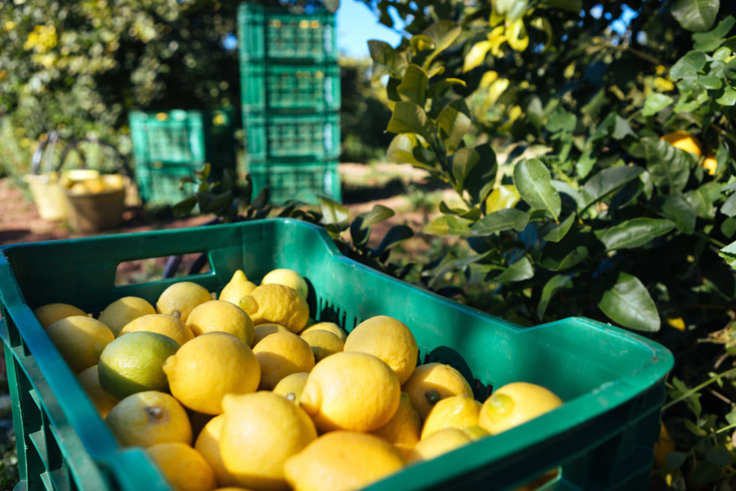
Prompt: Estimate the camera's range to the green leaf @ 633,232.
Response: Along the camera's viewing axis, the green leaf @ 633,232 is 707 mm out.

Prompt: What depth would a depth sensor at the camera report for the yellow lemon @ 351,393?
Response: The yellow lemon @ 351,393 has a depth from the camera of 617 mm.

Prompt: Where along the depth axis is pixel 535,179, counting from the camera?
Response: In camera coordinates, pixel 535,179 has a depth of 703 mm.

Prompt: How far is pixel 582,22 from me, looking through this camera?
Response: From the lens, pixel 582,22 is about 838 mm away.

Prompt: How far is pixel 64,251 from where the picture was taken?
Response: Pixel 64,251 has a depth from the camera of 733 mm.

Prompt: Depth estimate for pixel 421,159, please.
Response: The range from the camera to pixel 421,159 is 750 mm.

Prompt: Q: distance between the yellow lemon @ 351,393 and the green leaf @ 633,232?
Response: The distance of the yellow lemon @ 351,393 from the green leaf @ 633,232 is about 320 mm.

